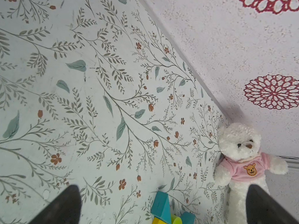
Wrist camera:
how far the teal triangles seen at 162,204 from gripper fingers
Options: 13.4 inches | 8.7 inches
13.4 inches
